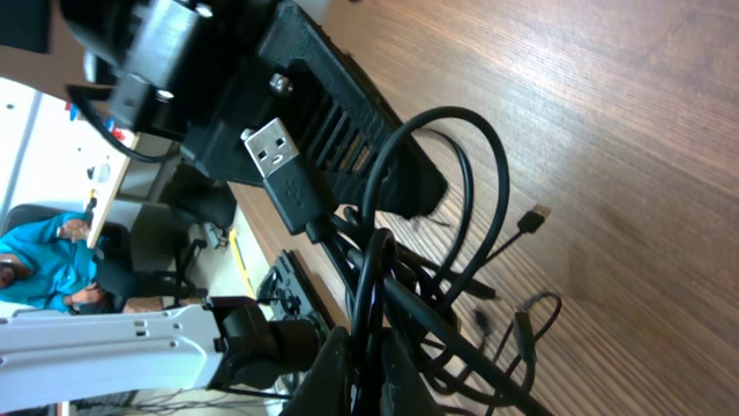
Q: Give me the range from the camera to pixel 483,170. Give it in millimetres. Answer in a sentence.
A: I'd say 377 mm.
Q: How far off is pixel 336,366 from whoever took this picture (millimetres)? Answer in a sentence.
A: It's about 70 mm away.
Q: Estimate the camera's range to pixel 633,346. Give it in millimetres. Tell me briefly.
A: About 271 mm from the camera.
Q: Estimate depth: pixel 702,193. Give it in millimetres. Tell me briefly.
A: Maybe 259 mm.
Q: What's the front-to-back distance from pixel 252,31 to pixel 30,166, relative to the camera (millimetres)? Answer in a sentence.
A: Pixel 30,166 is farther by 1777 mm.
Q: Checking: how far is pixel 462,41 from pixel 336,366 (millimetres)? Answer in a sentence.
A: That's roughly 428 mm.
